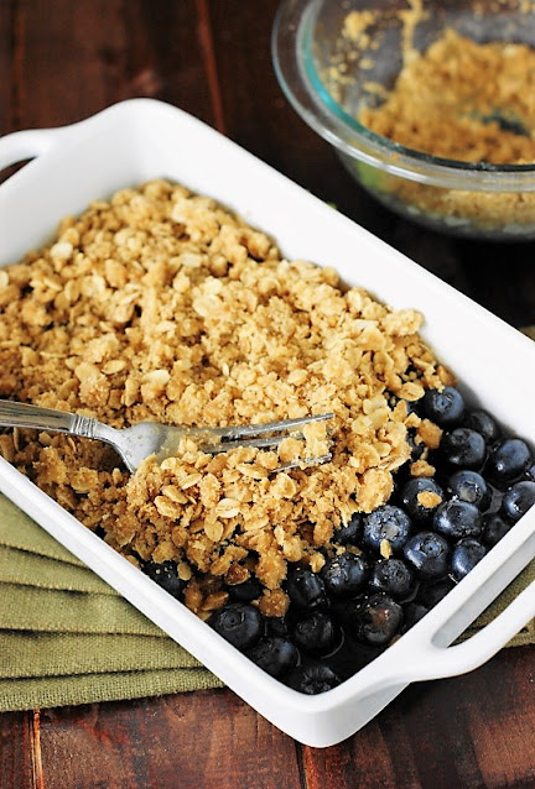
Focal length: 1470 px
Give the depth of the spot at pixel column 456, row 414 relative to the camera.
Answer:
44.8 cm.
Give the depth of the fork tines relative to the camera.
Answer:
43.4 cm.
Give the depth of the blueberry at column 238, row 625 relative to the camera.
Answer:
40.7 cm.
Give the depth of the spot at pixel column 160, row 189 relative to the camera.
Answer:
49.8 cm.
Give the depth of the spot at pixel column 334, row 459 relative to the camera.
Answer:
43.4 cm.
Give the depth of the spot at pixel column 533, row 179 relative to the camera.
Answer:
46.0 cm.
